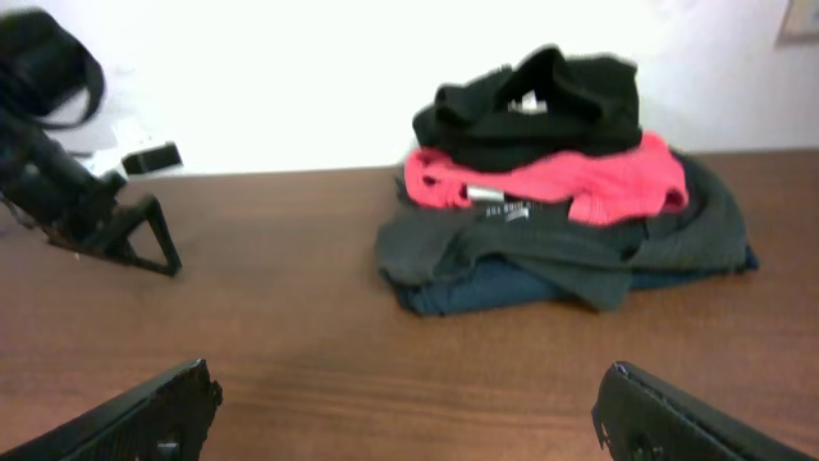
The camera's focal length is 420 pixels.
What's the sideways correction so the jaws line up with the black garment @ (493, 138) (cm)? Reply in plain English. Roughly 6.9 cm right.
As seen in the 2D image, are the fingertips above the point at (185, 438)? Yes.
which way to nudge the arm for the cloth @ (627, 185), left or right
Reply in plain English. Right for the cloth @ (627, 185).
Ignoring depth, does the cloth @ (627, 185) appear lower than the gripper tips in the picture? No.
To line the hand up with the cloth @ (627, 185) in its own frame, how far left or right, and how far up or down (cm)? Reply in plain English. It's 16.3 cm right and 2.6 cm down in the gripper's frame.
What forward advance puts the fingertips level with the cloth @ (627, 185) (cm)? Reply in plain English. About 22.2 cm along the axis.
